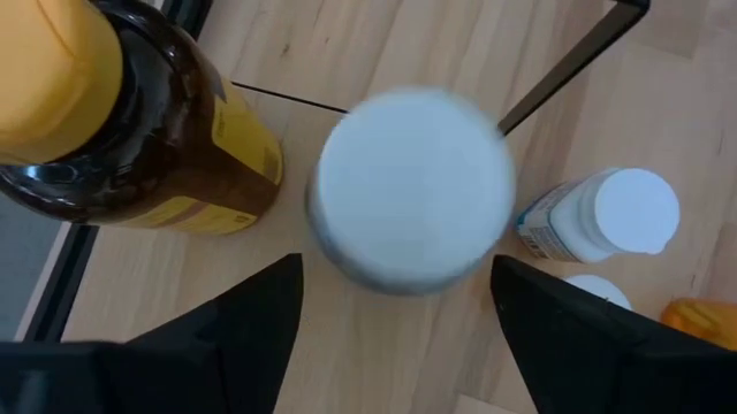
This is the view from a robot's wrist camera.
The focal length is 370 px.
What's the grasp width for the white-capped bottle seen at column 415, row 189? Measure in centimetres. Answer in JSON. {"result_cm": 5.0}
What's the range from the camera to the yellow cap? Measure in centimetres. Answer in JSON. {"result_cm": 7.8}
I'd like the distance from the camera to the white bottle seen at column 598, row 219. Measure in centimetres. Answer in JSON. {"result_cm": 16.8}
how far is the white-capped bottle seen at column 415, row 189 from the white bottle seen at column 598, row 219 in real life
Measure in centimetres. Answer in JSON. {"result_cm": 12.0}
